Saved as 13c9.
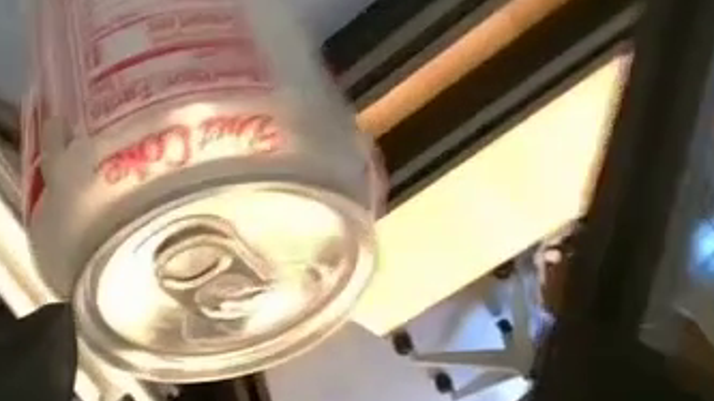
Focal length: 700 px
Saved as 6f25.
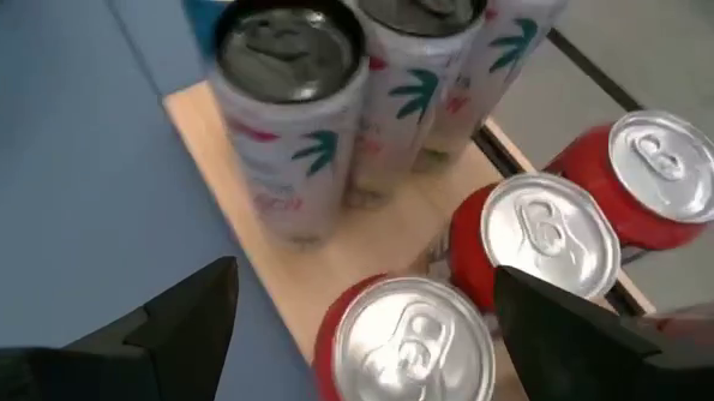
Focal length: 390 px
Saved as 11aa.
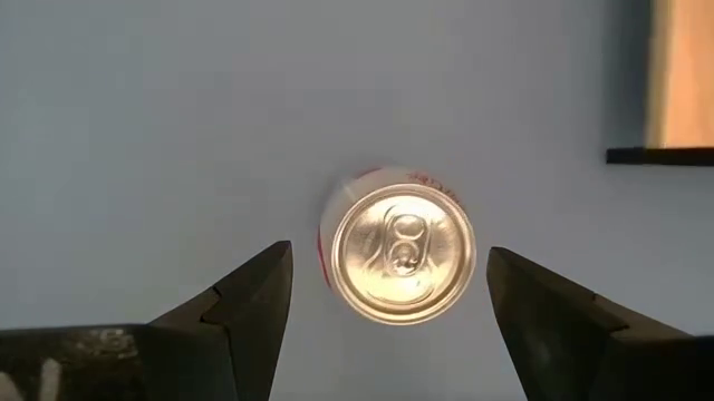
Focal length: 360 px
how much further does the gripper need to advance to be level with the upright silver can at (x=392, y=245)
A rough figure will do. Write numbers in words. Two centimetres.
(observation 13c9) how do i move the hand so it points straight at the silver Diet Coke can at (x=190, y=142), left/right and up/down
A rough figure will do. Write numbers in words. Left two centimetres, then up three centimetres.
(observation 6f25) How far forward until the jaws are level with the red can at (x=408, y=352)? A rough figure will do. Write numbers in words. One centimetre.
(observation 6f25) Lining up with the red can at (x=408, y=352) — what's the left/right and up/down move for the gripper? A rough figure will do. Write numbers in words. Right one centimetre, then down three centimetres.
